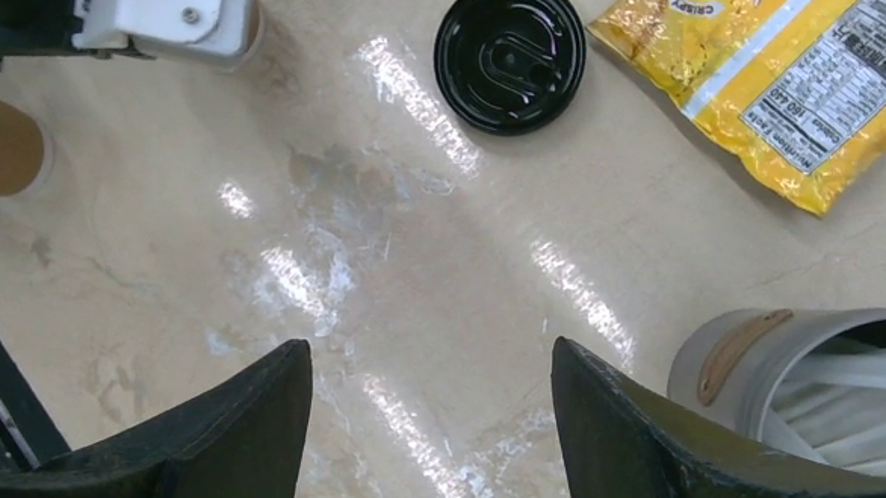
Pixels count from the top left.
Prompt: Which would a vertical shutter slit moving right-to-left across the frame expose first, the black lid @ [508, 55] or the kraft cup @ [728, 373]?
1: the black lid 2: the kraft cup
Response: 2

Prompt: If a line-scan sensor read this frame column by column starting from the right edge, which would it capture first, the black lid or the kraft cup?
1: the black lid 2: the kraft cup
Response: 2

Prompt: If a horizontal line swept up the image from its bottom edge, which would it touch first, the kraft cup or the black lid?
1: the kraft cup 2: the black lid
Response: 1

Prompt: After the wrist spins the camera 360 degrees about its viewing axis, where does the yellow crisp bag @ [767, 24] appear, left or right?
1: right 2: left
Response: 1

